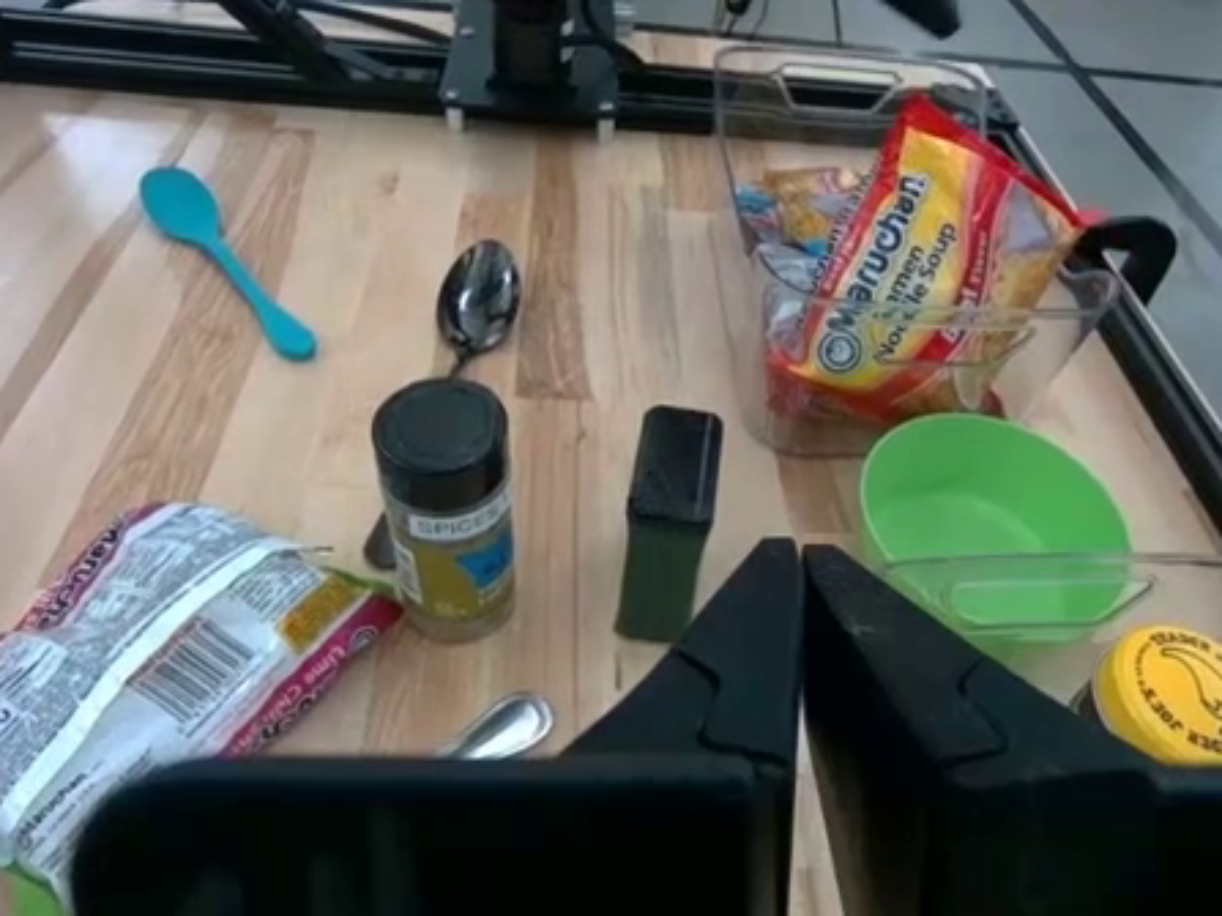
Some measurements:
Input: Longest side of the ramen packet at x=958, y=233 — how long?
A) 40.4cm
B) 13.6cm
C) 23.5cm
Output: B) 13.6cm
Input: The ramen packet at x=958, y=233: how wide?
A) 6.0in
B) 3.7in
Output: B) 3.7in
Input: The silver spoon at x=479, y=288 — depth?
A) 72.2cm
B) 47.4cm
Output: B) 47.4cm
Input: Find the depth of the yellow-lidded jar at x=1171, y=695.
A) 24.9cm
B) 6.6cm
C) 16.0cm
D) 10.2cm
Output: A) 24.9cm
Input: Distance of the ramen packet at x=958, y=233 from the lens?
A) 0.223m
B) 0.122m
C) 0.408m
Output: C) 0.408m
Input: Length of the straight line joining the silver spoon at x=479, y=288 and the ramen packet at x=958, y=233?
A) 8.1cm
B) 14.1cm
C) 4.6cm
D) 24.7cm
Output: D) 24.7cm
